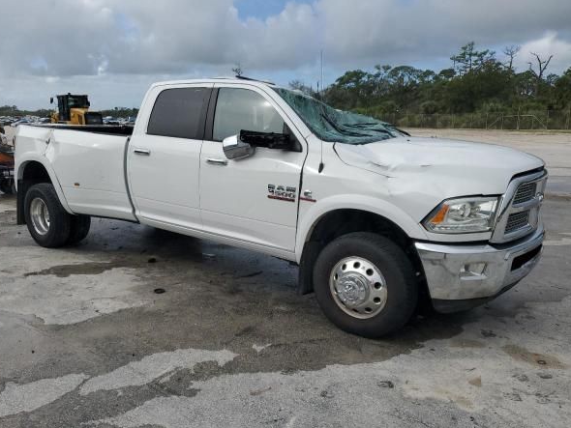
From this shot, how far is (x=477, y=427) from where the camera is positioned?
288 centimetres

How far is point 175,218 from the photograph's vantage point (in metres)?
5.05

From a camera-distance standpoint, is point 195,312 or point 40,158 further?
point 40,158

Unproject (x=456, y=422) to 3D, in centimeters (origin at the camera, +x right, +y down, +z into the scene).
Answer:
(94, 115, 292)

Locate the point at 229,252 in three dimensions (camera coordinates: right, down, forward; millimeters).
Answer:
(-675, 469, 6395)

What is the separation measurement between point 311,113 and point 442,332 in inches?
83.1

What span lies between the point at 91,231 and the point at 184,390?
487 centimetres

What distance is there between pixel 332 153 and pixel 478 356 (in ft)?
5.88

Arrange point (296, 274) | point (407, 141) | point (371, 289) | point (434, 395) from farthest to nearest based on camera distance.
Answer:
point (296, 274)
point (407, 141)
point (371, 289)
point (434, 395)

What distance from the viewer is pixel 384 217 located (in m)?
3.74

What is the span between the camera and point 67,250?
20.8 feet

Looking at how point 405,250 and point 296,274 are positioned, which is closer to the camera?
point 405,250

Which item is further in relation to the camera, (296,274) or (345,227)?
(296,274)

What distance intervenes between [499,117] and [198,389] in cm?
5347

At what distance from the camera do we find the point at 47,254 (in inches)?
242

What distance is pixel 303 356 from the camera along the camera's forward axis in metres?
3.67

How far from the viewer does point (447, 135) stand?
42.1 m

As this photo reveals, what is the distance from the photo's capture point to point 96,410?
297 centimetres

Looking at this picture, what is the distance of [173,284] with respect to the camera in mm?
5156

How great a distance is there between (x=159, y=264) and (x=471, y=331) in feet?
11.0

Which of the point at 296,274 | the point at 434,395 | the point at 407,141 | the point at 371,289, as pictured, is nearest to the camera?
the point at 434,395

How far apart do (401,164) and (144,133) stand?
270 centimetres

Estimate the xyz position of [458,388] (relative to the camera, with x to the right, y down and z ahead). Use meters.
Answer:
(1.07, 1.09, 3.28)
